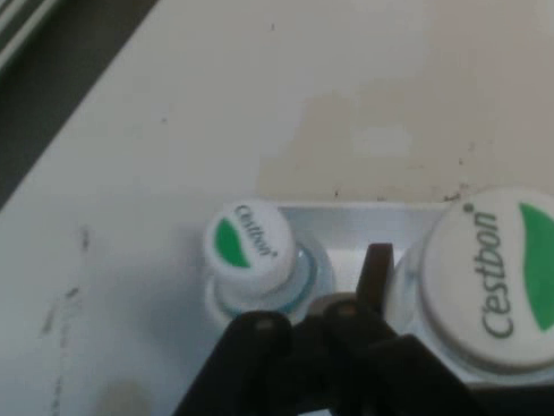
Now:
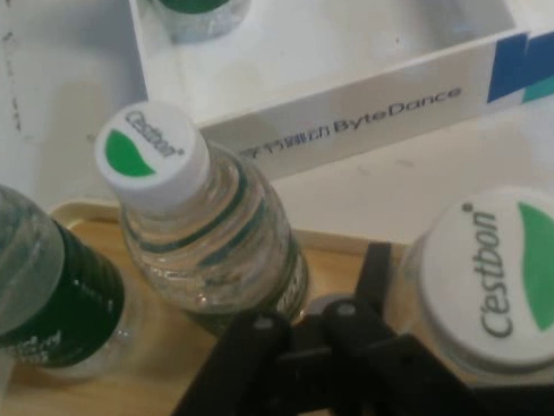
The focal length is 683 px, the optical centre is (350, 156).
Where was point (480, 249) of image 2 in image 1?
moved
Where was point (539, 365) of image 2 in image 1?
moved
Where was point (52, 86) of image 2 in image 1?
[101, 378]
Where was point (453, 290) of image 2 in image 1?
moved
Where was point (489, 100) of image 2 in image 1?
out of view
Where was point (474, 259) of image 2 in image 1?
moved
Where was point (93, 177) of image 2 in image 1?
out of view
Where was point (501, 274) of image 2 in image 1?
moved
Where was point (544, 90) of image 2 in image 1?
out of view
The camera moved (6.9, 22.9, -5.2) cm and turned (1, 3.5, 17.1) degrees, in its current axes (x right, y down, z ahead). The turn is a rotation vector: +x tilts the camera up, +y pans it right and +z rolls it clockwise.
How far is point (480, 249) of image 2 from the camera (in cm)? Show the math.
In image 1: it moved, so can't triangulate
Depth ≈ 14.4 cm
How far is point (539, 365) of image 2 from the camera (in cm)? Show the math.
In image 1: it moved, so can't triangulate
Depth ≈ 12.9 cm
